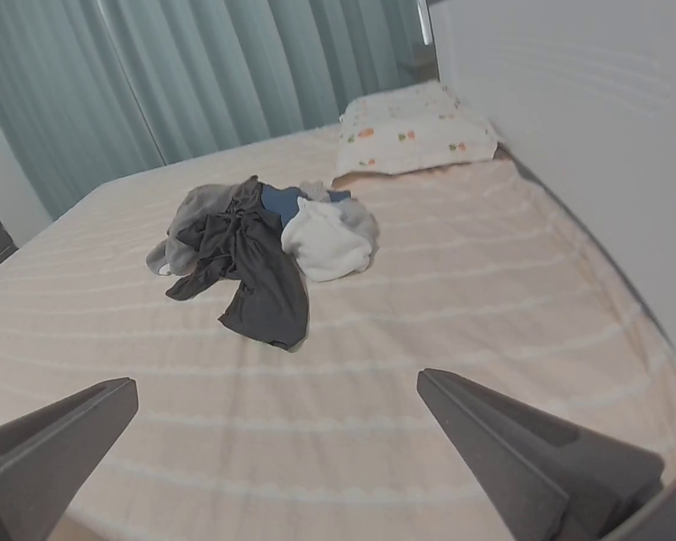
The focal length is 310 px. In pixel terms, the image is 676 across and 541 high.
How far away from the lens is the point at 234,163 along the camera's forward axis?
3.775ft

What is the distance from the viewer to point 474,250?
0.514 m

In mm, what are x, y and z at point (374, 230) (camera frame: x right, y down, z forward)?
(71, -74, 596)

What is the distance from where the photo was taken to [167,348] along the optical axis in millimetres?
462

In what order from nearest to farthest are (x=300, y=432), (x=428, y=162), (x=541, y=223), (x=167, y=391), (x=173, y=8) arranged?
(x=300, y=432) → (x=167, y=391) → (x=541, y=223) → (x=428, y=162) → (x=173, y=8)

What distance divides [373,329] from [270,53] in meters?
1.541

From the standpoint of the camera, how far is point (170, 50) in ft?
4.207

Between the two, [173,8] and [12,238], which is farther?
[12,238]

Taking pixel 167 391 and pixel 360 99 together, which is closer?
pixel 167 391

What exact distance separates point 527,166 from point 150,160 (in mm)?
2082

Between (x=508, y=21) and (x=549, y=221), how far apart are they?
16.35 inches

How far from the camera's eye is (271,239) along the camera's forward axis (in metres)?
0.557

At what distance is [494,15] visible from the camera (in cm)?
53.8

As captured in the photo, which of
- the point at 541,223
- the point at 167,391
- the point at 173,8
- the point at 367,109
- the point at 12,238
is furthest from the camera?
the point at 12,238

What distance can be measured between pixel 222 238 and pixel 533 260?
21.95 inches

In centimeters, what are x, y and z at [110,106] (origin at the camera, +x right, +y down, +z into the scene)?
(-145.9, -105.7, 146.9)

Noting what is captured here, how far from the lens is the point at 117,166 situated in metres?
1.769

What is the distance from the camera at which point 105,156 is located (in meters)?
1.714

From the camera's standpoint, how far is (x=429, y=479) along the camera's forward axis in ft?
0.916

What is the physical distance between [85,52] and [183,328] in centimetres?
207.8

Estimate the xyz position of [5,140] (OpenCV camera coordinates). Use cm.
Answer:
(-287.5, -106.8, 153.9)

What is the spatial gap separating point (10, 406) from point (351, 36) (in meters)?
1.892

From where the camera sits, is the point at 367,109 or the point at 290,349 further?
the point at 367,109
